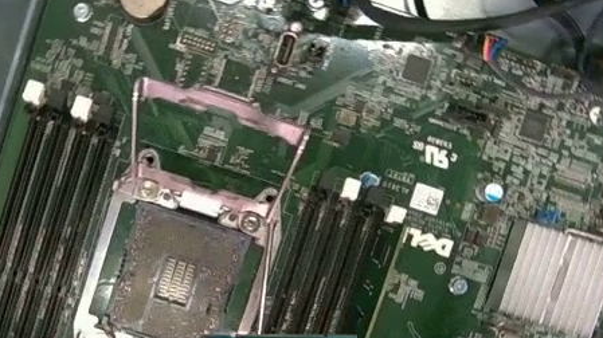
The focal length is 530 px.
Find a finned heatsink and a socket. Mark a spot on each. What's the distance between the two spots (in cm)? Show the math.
Finned heatsink: at (551, 276), depth ≈ 22.9 cm
Socket: at (177, 268), depth ≈ 23.3 cm
Offset across the image ≈ 16.2 cm
Depth offset = 23.3 - 22.9 = 0.4 cm
Distance = √(offset across the image² + depth offset²) = √(16.2² + 0.4²) = 16.2 cm
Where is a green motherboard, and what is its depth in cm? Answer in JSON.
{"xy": [451, 216], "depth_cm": 24.0}
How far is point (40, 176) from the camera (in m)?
0.232
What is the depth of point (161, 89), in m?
0.234
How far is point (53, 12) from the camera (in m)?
0.233
